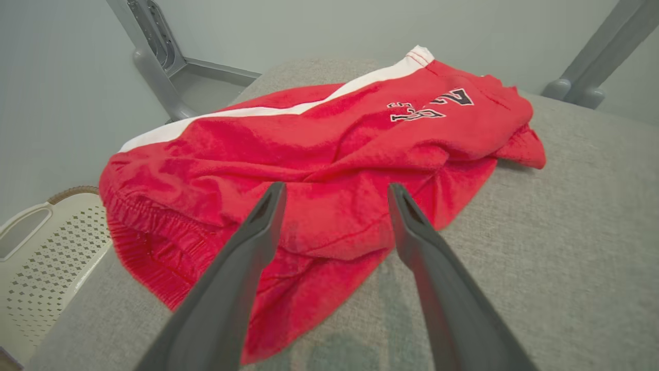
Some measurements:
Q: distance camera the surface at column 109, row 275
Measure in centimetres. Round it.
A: 15 centimetres
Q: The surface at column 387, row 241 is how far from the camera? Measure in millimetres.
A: 132 millimetres
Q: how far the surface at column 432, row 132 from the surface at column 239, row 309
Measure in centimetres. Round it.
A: 13 centimetres
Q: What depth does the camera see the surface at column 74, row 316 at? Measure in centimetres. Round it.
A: 14 centimetres
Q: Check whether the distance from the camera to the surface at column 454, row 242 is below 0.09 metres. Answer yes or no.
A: no
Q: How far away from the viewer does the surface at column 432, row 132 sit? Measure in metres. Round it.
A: 0.15 metres
